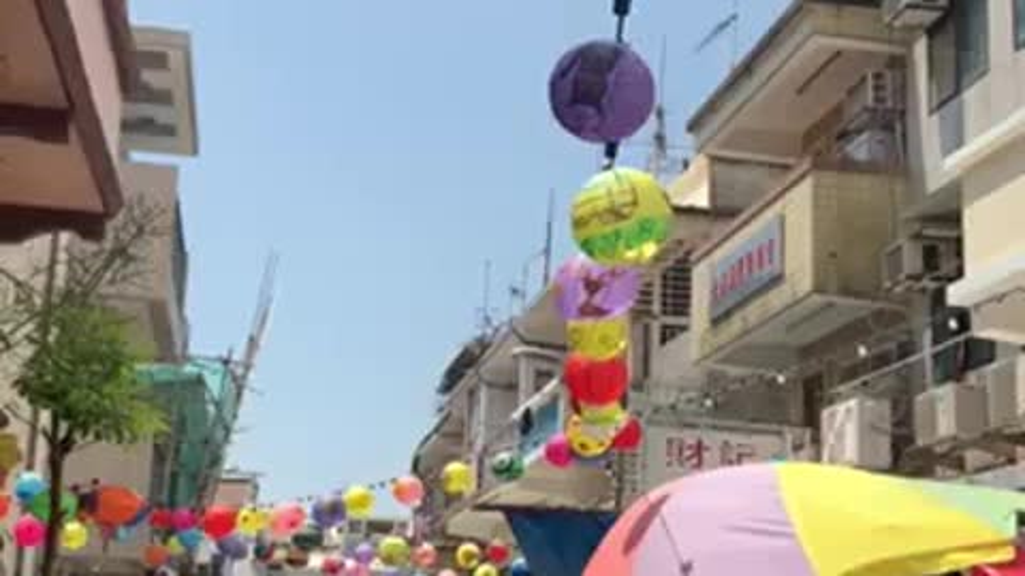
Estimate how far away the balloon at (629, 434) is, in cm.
1563.3
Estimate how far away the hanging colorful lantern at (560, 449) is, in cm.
1800.0
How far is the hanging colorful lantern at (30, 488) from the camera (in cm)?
1610.9
